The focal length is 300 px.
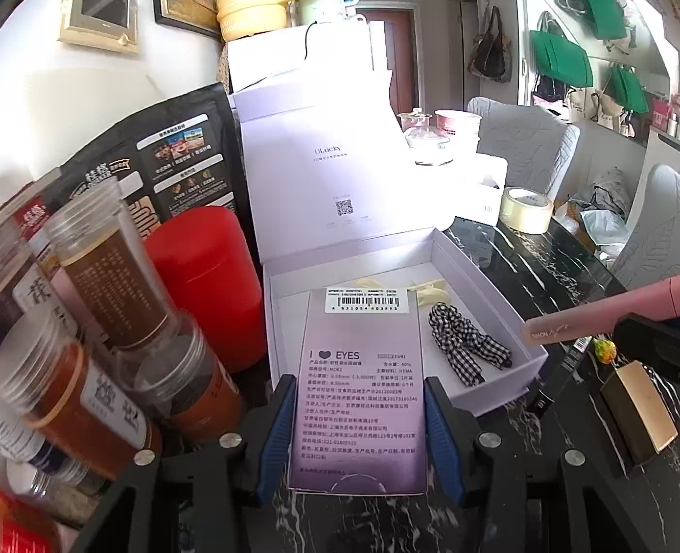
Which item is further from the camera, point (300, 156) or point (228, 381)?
point (300, 156)

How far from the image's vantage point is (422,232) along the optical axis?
370mm

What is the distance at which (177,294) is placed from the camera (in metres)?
0.218

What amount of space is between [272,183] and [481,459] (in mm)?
366

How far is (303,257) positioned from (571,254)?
43.2 cm

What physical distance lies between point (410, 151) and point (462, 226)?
0.551ft

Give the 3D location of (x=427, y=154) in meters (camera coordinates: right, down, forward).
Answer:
(0.120, -0.173, 0.384)

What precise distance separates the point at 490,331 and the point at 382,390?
0.746 feet

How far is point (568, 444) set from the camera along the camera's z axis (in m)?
0.179

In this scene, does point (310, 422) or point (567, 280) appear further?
point (567, 280)

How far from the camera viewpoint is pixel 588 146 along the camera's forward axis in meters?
1.499

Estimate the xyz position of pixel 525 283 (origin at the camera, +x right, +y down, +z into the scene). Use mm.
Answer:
(251, 5, 352)

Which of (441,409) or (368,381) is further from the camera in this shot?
(368,381)

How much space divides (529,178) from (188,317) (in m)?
0.733

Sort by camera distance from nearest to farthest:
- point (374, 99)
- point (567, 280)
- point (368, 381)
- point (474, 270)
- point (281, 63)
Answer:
point (368, 381), point (474, 270), point (567, 280), point (374, 99), point (281, 63)

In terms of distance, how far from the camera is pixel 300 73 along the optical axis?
47.1 cm

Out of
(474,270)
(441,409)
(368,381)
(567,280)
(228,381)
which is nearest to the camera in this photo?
(441,409)

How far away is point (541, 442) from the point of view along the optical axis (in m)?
0.190

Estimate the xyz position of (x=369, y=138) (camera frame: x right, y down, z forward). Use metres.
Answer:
(0.038, -0.194, 0.387)

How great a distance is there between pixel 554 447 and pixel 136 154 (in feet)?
1.633

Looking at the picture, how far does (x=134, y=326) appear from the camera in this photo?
6.32 inches

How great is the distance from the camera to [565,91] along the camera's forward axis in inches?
48.57

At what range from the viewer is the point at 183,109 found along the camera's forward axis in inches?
10.47
